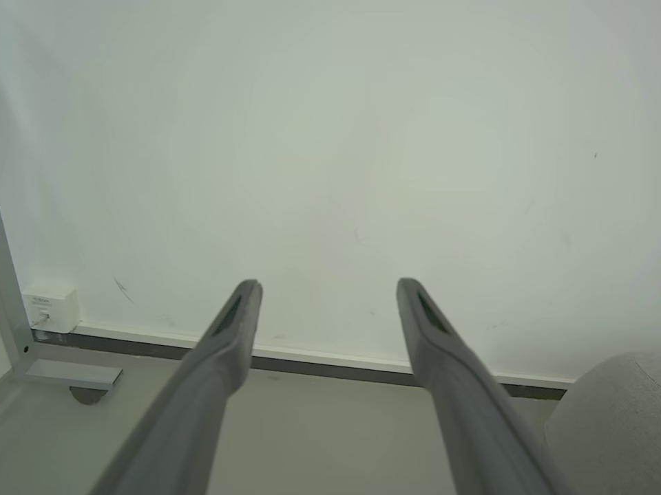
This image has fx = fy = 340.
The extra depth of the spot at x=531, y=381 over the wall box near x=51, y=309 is 20.8 cm.
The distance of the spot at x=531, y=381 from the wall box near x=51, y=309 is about 103.1 cm.
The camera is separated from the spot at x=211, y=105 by 50.0 cm.
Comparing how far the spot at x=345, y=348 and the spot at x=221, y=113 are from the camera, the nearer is the spot at x=221, y=113.
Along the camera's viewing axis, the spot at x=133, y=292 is 63.3 cm out.
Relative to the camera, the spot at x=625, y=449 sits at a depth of 45.2 cm.
